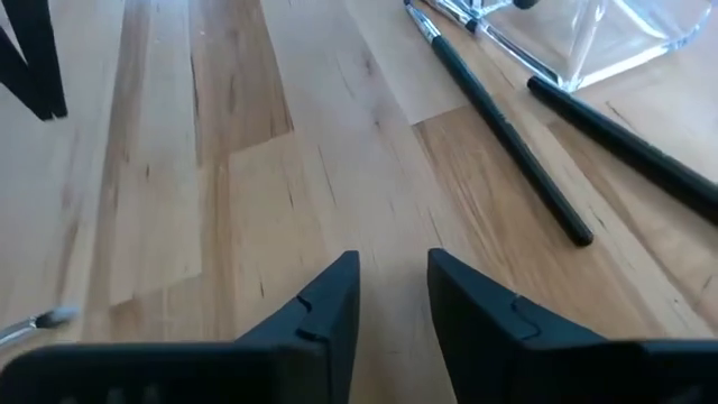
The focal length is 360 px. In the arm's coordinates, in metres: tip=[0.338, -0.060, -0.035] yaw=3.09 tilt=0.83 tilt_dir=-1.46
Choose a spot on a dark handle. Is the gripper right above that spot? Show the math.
Dark handle: pixel (552, 196)
Where the gripper would land: (402, 270)
Error right in the picture ≈ 0.050 m
Error up in the picture ≈ 0.022 m
Picture right, in the arm's axes = (cos(yaw), sin(yaw)) = (cos(3.09), sin(3.09)) = (-0.999, 0.052)
Picture up, in the arm's axes = (-sin(yaw), cos(yaw)) = (-0.052, -0.999)
Move = error right × picture right + error up × picture up = 0.050 × (-0.999, 0.052) + 0.022 × (-0.052, -0.999) = (-0.051, -0.019) m
Target = tip + move = (0.338, -0.060) + (-0.051, -0.019) = (0.287, -0.079) m
Length of the move = √((-0.051)² + (-0.019)²) = 0.054 m
Lined up (within 0.02 m)? 0.054 ≥ 0.02, so no
